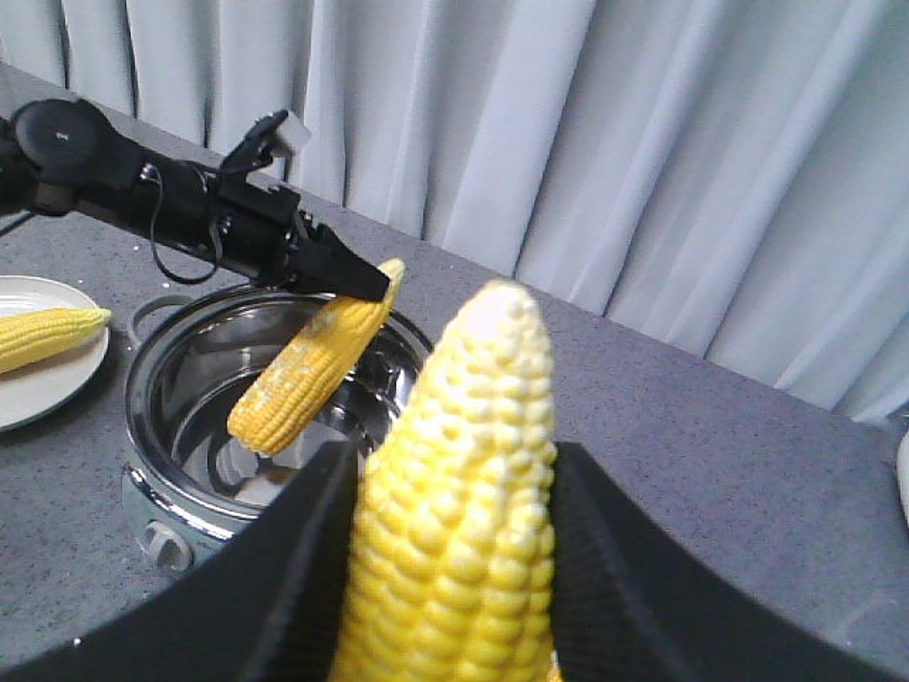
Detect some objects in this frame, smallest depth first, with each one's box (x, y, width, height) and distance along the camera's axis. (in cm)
1. metal cooking pot: [122, 286, 310, 287], 45.7 cm
2. white plate: [0, 276, 109, 155], 63.5 cm

